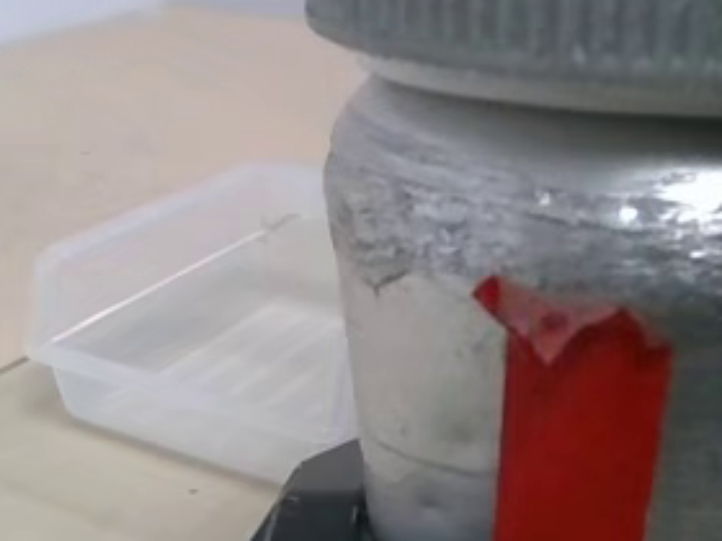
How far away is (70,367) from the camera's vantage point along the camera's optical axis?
0.938 feet

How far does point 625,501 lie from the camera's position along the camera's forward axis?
0.058 meters

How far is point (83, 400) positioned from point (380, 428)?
233mm

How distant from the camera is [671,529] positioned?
0.058 m

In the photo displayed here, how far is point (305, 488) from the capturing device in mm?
79

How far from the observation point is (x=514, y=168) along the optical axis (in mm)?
58

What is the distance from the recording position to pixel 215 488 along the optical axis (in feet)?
0.841

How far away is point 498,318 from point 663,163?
0.041ft

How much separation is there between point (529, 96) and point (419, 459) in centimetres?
2.4

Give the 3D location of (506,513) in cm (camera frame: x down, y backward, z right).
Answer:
(1.5, -6.1, 0.9)

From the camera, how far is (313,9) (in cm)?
6.6

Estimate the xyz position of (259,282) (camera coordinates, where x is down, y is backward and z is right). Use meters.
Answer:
(0.004, -0.360, -0.034)

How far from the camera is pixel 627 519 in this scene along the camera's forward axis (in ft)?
0.191

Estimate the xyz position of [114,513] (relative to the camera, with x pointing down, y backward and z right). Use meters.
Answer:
(0.060, -0.252, -0.060)

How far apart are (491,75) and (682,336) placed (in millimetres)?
18

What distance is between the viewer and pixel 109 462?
0.272 m
